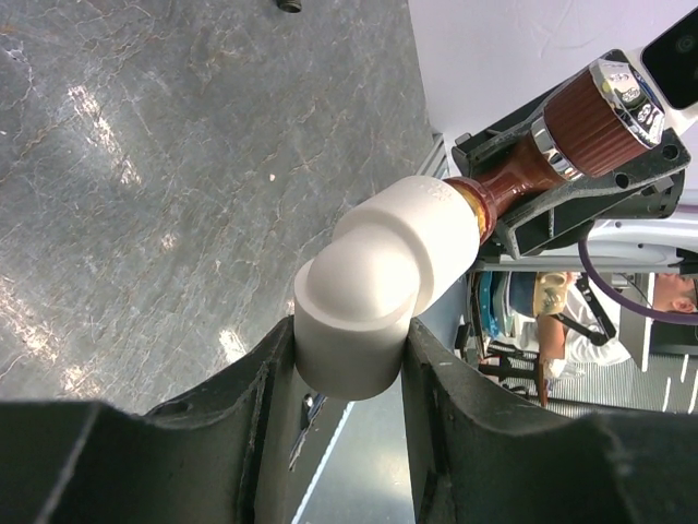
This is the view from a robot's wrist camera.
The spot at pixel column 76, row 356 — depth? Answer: The spot at pixel column 76, row 356 is at a depth of 9.0 inches.
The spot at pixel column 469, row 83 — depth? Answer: The spot at pixel column 469, row 83 is at a depth of 29.2 inches.
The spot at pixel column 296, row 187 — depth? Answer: The spot at pixel column 296, row 187 is at a depth of 15.9 inches.
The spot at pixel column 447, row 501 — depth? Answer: The spot at pixel column 447, row 501 is at a depth of 2.8 inches.
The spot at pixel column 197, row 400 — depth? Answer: The spot at pixel column 197, row 400 is at a depth of 2.9 inches.
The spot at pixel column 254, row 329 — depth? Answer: The spot at pixel column 254, row 329 is at a depth of 14.0 inches.
